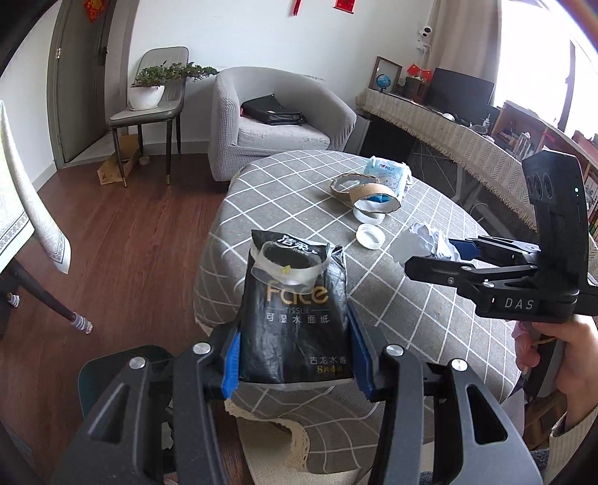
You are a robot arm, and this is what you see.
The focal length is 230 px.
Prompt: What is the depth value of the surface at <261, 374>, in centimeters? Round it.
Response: approximately 8 cm

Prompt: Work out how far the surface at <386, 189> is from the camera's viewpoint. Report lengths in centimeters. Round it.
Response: approximately 25 cm

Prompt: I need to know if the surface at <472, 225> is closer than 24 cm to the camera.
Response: no

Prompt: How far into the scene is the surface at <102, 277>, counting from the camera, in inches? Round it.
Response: approximately 25 in

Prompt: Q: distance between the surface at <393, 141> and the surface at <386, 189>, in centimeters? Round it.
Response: approximately 155 cm

